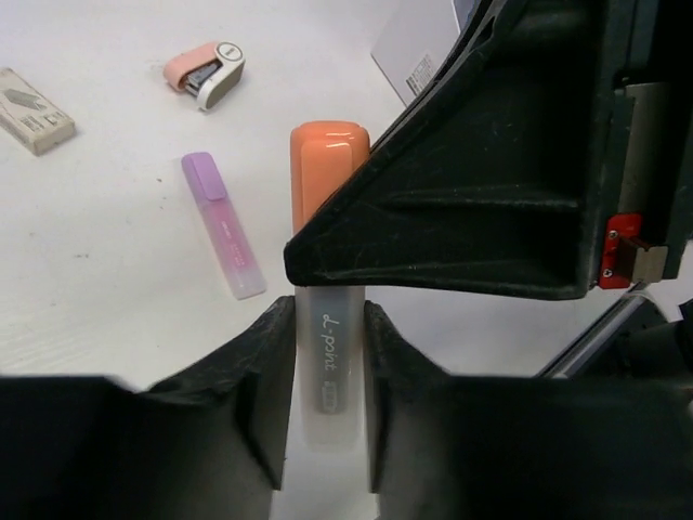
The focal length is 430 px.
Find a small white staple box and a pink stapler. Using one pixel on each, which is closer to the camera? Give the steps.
Small white staple box: at (39, 125), depth ≈ 27.3 cm
Pink stapler: at (206, 70), depth ≈ 34.4 cm
Depths: 27.3 < 34.4
Closer: small white staple box
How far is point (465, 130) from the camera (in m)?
0.10
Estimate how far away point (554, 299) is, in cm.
11.0
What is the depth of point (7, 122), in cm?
26.9
